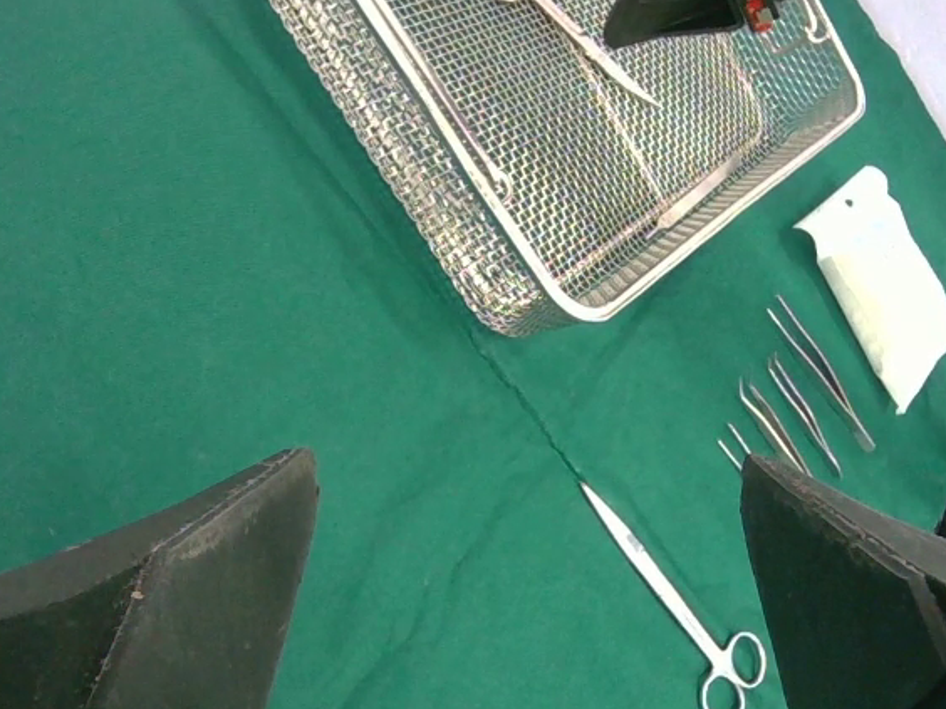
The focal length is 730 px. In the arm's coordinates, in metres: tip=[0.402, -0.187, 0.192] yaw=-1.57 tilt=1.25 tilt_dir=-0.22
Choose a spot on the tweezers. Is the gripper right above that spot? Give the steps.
Tweezers: pixel (812, 354)
Spot straight below the gripper: (296, 538)
Offset right in the image ≈ 0.346 m
Offset up in the image ≈ 0.147 m
Image right, in the arm's axes = (cos(yaw), sin(yaw)) = (cos(-1.57), sin(-1.57)) = (0.001, -1.000)
Image up, in the arm's axes = (-sin(yaw), cos(yaw)) = (1.000, 0.001)
Move = offset right * image right + offset up * image up = 0.346 * (0.001, -1.000) + 0.147 * (1.000, 0.001) = (0.147, -0.346) m
Target = tip + move = (0.402, -0.187) + (0.147, -0.346) = (0.549, -0.533) m
Length of the move = sqrt(0.147^2 + (-0.346)^2) = 0.376 m
Lined up (within 0.02 m)? 0.376 >= 0.02, so no
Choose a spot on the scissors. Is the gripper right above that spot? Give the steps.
Scissors: pixel (723, 672)
Spot straight below the gripper: (296, 538)
Offset right in the image ≈ 0.239 m
Offset up in the image ≈ -0.059 m
Image right, in the arm's axes = (cos(yaw), sin(yaw)) = (cos(-1.57), sin(-1.57)) = (0.001, -1.000)
Image up, in the arm's axes = (-sin(yaw), cos(yaw)) = (1.000, 0.001)
Move = offset right * image right + offset up * image up = 0.239 * (0.001, -1.000) + (-0.059) * (1.000, 0.001) = (-0.059, -0.239) m
Target = tip + move = (0.402, -0.187) + (-0.059, -0.239) = (0.343, -0.426) m
Length of the move = sqrt((-0.059)^2 + (-0.239)^2) = 0.246 m
Lined up (within 0.02 m)? 0.246 >= 0.02, so no
